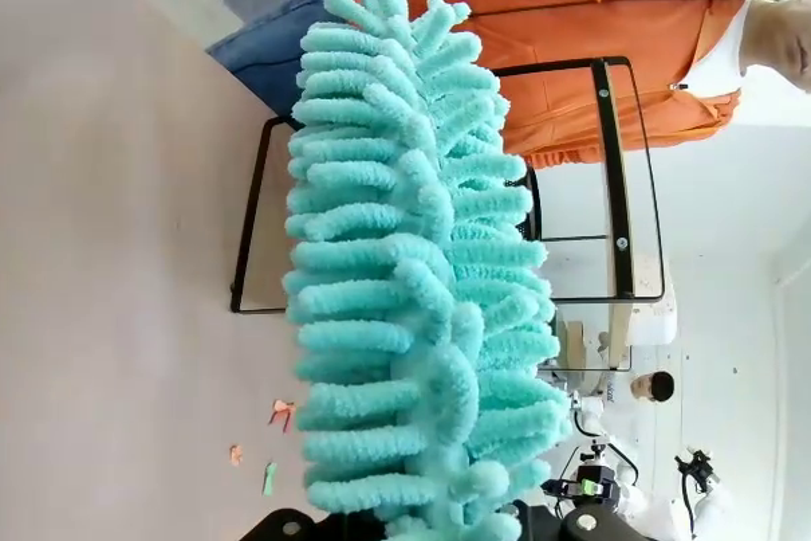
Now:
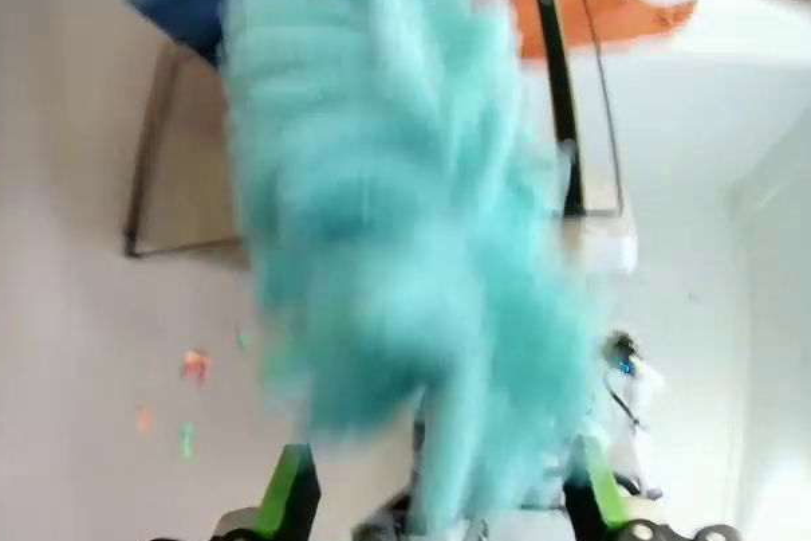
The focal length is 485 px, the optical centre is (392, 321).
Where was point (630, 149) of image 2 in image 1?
[675, 221]
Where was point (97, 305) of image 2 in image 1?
[205, 352]
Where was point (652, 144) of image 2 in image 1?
[696, 215]
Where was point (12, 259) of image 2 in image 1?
[136, 304]
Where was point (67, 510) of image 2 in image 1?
[162, 531]
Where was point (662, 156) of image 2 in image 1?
[706, 227]
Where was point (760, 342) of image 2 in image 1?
[799, 411]
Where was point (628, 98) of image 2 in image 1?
[672, 170]
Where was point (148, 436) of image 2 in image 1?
[237, 473]
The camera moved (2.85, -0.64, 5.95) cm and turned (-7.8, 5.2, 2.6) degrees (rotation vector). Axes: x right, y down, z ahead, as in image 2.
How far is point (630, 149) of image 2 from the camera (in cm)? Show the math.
Match in image 1: (675, 221)
Lens distortion: too large to triangulate
Depth ≈ 347.2 cm
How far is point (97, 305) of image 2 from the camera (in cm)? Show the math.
Match in image 1: (205, 352)
Lens distortion: too large to triangulate
Depth ≈ 32.5 cm
